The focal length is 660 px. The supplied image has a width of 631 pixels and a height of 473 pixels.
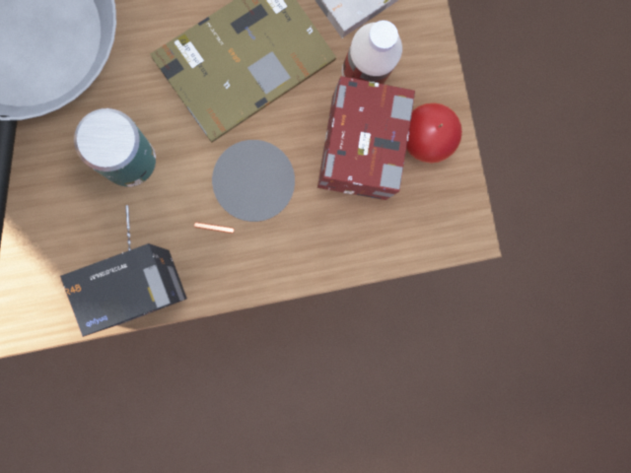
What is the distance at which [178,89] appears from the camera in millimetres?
798

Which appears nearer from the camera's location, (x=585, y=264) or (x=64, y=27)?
(x=64, y=27)

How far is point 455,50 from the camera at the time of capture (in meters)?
0.845

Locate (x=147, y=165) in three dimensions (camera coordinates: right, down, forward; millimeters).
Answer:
(-193, -82, 753)

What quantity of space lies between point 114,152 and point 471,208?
0.438 meters

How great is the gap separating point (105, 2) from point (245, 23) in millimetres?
168

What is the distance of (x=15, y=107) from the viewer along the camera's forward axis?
2.563 ft

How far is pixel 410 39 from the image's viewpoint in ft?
2.759

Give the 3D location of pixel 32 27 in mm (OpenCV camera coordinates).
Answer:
(-343, -253, 795)

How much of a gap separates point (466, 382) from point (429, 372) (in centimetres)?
10.4

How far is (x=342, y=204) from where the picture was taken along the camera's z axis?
81.9 cm

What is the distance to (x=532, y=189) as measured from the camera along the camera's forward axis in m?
1.768

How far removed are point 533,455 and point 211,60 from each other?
1.402 metres

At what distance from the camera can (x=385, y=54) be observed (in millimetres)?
722

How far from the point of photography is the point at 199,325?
5.466 feet

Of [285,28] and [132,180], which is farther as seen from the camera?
[285,28]

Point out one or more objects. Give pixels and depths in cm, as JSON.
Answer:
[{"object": "book", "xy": [242, 61], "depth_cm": 80.7}, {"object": "can", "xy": [114, 147], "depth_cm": 67.8}, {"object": "box", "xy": [122, 288], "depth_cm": 63.9}]
